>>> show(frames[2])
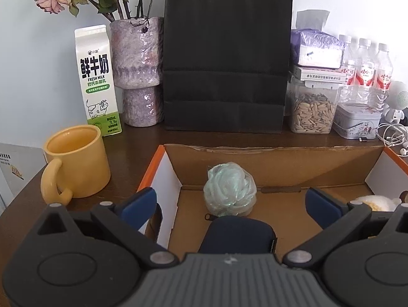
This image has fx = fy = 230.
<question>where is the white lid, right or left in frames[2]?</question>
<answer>right</answer>
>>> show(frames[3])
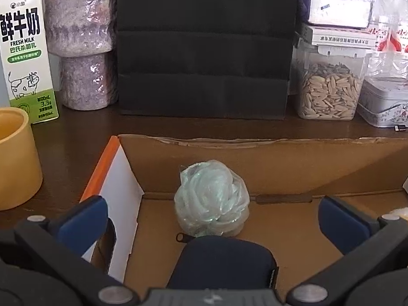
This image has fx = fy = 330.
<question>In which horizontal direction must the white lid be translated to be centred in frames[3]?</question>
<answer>left</answer>
